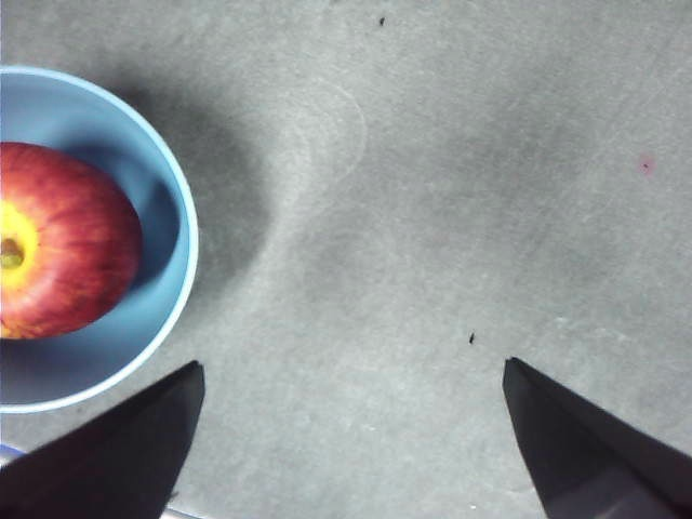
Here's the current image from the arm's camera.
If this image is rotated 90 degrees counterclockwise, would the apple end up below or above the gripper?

below

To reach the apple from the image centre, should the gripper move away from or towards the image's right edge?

away from

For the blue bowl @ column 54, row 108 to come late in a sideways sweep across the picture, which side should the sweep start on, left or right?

right

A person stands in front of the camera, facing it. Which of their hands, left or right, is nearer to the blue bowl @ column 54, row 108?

right

